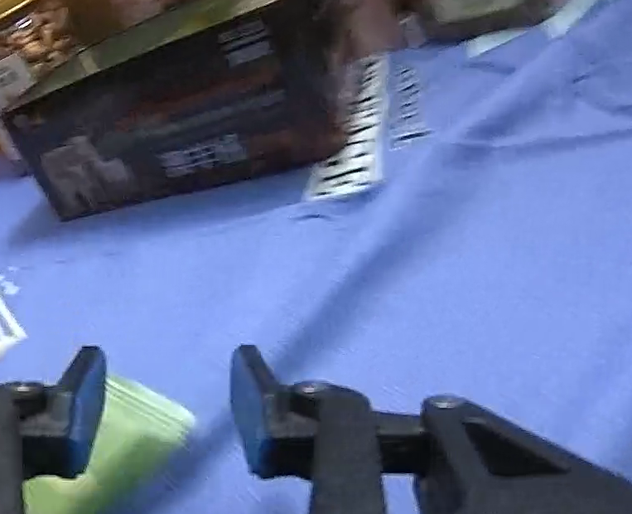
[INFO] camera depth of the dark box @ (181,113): 0.31m.
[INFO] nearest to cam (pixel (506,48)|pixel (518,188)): Pixel (518,188).
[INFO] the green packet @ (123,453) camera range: 0.18m.
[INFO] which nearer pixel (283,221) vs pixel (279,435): Pixel (279,435).
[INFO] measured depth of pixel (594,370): 0.16m.
